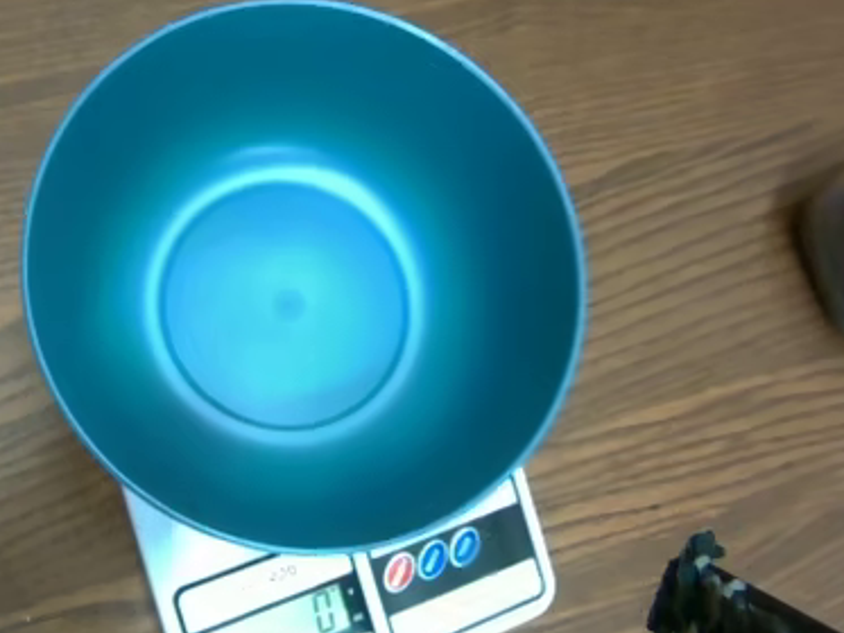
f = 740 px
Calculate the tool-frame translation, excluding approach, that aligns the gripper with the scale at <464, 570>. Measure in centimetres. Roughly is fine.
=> It's 6 cm right and 14 cm down.
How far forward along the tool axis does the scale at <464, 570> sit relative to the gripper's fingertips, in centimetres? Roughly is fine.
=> That'd be 15 cm.
